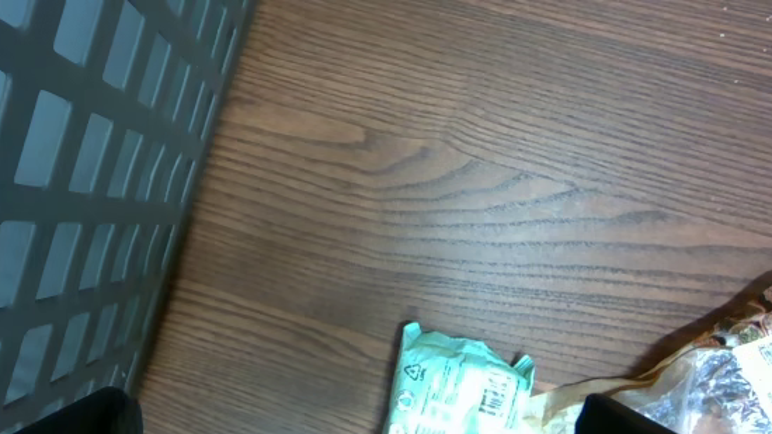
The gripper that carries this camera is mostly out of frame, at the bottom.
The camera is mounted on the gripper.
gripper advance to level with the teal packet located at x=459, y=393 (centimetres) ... 13
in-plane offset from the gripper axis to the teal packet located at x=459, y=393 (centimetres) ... 6 right, 11 down
